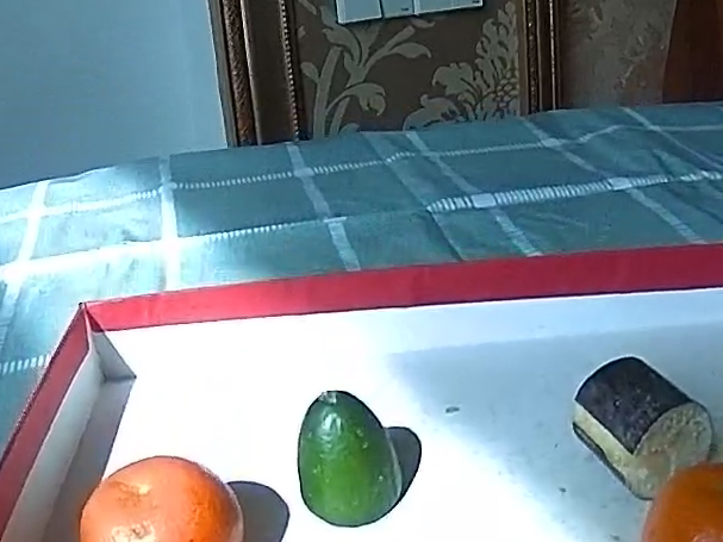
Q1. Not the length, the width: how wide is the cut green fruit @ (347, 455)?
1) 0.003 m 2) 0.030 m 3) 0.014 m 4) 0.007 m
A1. 2)

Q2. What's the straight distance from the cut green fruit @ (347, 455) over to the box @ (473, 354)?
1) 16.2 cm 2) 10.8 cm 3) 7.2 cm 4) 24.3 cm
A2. 2)

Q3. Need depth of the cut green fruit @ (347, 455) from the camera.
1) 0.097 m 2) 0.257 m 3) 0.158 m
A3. 2)

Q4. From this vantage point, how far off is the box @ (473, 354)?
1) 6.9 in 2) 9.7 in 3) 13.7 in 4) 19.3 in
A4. 3)

